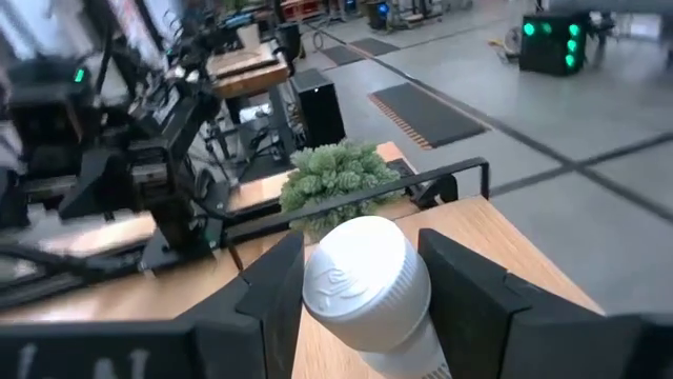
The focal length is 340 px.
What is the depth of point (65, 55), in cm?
35.7
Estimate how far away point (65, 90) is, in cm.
31.0
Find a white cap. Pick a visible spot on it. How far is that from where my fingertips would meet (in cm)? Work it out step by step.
Where the fingertips would meet: at (367, 248), depth ≈ 10.9 cm
White cap: at (365, 273), depth ≈ 8.3 cm
Ahead = object depth - fingertip depth = 8.3 - 10.9 = -2.6 cm
Right of the fingertips ≈ -0.3 cm
Down from the fingertips ≈ 0.2 cm
Straight-line distance = sqrt(ahead^2 + right^2 + down^2) = sqrt((-2.6)^2 + (-0.3)^2 + 0.2^2) = 2.6 cm
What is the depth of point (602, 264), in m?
1.121
